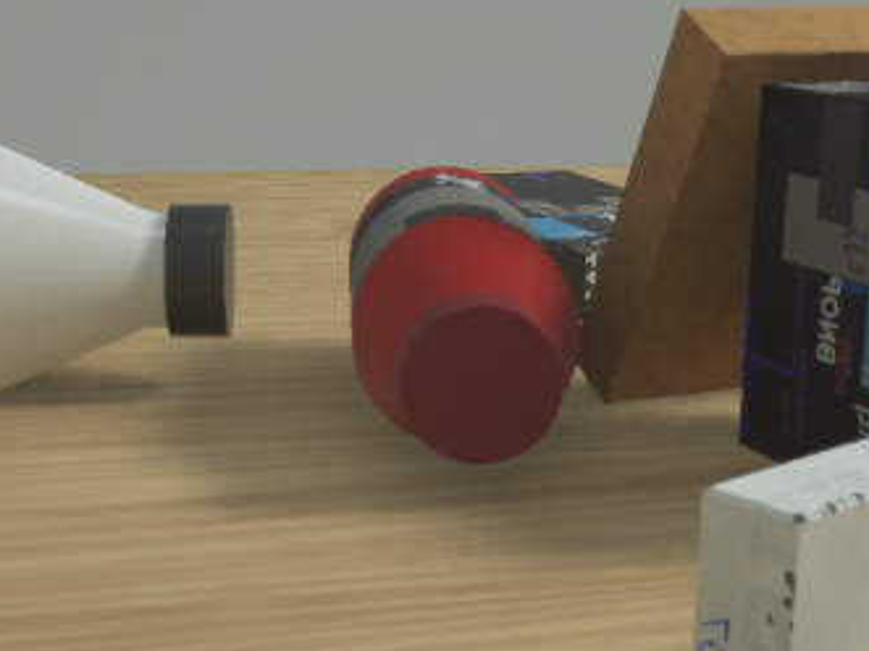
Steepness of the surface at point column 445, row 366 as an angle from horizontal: 90 degrees
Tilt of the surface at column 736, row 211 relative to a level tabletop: 65 degrees
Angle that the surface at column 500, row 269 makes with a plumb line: 61 degrees
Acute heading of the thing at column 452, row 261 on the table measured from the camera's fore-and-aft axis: 3 degrees
